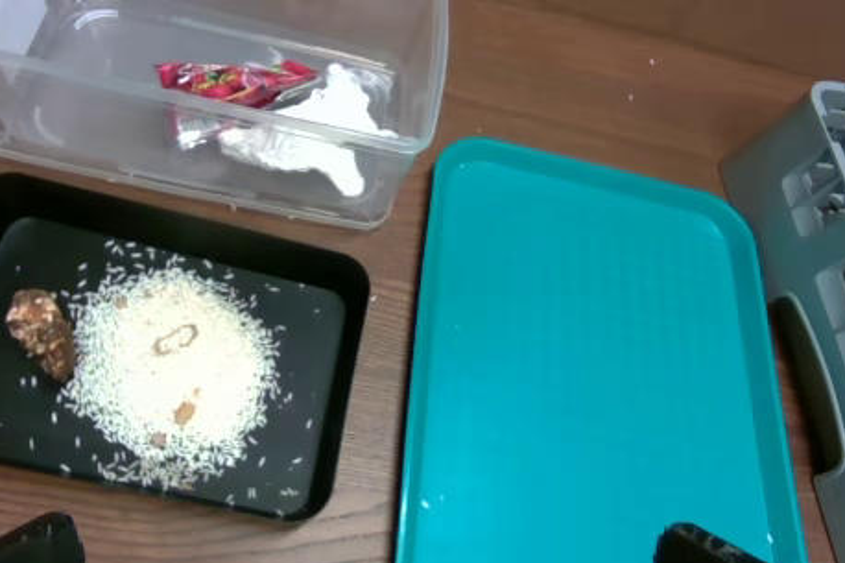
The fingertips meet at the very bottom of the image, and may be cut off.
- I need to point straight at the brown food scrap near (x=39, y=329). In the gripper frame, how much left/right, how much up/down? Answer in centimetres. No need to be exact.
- left: 21 cm / down: 9 cm
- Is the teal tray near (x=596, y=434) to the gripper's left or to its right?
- right
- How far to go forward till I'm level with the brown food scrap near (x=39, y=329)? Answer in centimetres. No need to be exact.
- 27 cm
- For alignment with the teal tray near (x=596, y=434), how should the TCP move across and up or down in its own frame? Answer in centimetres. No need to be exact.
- right: 17 cm / down: 19 cm
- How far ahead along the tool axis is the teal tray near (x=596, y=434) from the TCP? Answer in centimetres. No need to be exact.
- 30 cm
